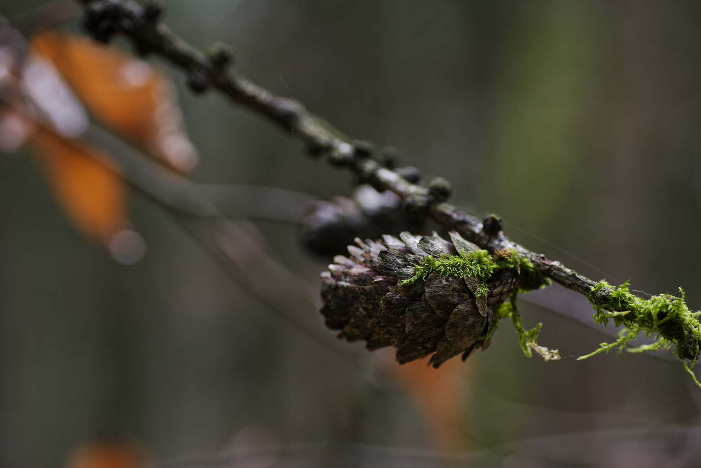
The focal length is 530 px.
How long is the moss clump located at <483, 274> in reality in centimeters? A rough figure will do. Answer: 3 cm
distance camera the pine cone located at <415, 303>
I need it in centimeters. A rough figure will do. Answer: 9 cm
For a two-finger grasp, how wide is the pine cone located at <415, 303> in centimeters? A rough figure will do. Answer: 2 cm
